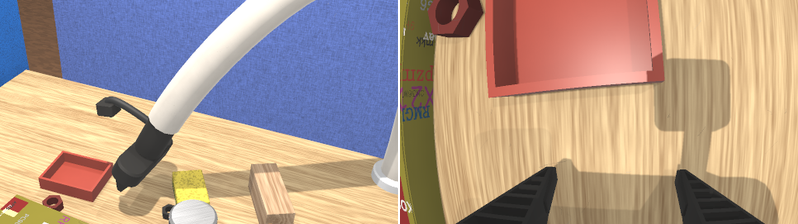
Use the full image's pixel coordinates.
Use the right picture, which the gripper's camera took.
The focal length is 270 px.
How far to the left or right of where the gripper is pointing is the tray seen at [570, 12]?
Answer:
left: 2.5 centimetres
Check whether the book seen at [400, 88] sits less than 5.7 centimetres away from the jaw tips.
Answer:
no
In which lateral direction, left or right, does the nut seen at [446, 7] sit relative to the gripper?
Answer:
left
Looking at this photo, what's the depth of the nut seen at [446, 7]?
Answer:
14.2 centimetres
